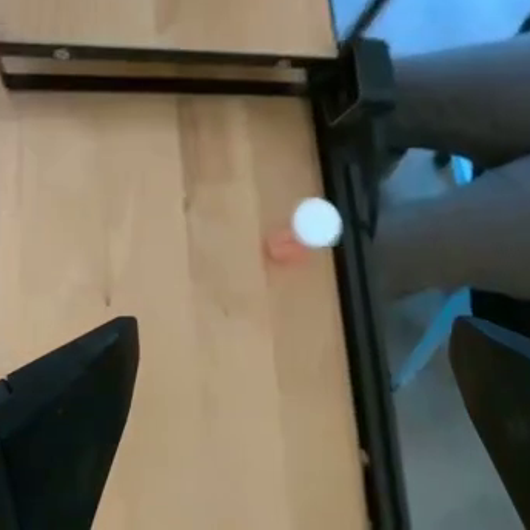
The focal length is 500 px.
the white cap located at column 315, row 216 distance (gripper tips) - 16.1 centimetres
